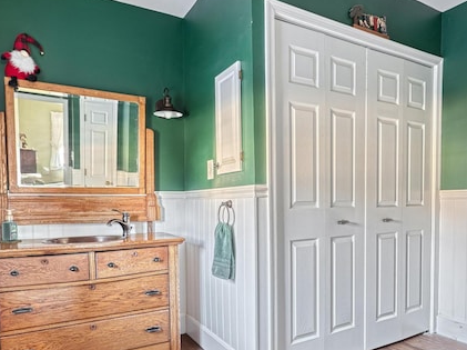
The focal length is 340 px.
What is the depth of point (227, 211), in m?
2.105
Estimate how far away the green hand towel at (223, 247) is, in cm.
207.2
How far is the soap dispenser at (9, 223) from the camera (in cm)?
194.3
